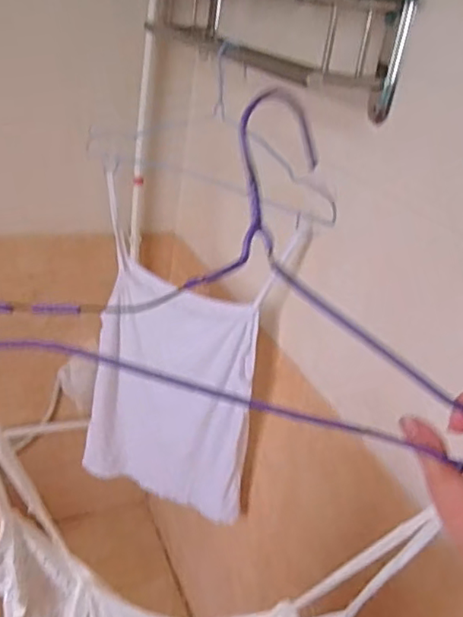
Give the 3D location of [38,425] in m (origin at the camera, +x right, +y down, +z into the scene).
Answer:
(-0.465, 0.281, 1.396)

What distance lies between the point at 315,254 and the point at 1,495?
1.851 feet

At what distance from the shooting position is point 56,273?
124.2cm

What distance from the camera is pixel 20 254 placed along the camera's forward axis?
119.2 cm

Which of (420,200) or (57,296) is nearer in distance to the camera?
(420,200)

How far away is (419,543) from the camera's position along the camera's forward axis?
371 mm

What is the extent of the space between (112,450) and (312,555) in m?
0.406

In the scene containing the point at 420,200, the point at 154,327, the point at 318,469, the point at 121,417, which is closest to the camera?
the point at 420,200

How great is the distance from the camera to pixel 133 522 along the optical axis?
1.613 meters

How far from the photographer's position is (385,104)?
0.692 metres

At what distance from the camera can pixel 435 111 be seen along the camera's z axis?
2.111ft

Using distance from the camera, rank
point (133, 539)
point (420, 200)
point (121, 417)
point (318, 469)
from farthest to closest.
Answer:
1. point (133, 539)
2. point (121, 417)
3. point (318, 469)
4. point (420, 200)

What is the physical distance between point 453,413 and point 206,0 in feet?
3.021

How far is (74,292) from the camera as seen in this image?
4.133 feet

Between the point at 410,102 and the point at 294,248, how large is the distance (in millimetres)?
255

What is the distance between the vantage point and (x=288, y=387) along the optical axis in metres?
0.942

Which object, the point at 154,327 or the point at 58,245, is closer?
the point at 154,327

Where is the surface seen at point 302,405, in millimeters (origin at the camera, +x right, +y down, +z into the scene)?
(108, 150, 924)

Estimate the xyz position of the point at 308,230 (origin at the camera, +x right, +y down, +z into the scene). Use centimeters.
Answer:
(10.5, -10.7, 83.9)

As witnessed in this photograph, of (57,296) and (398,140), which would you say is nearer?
(398,140)

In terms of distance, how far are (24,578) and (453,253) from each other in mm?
505

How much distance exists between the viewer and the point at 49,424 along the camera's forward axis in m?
1.406
